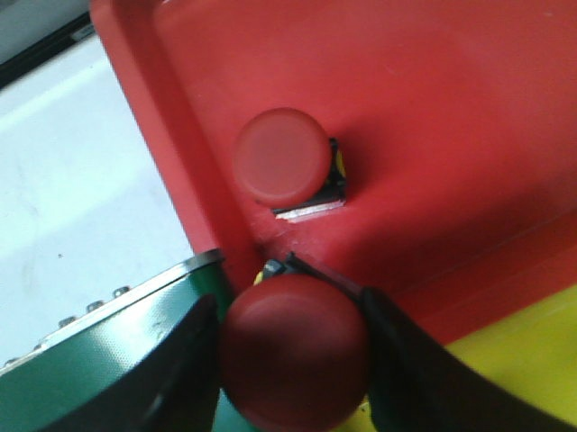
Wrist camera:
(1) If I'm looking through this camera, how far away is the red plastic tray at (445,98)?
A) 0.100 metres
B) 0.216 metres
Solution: B) 0.216 metres
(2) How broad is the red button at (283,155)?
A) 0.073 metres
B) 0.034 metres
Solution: B) 0.034 metres
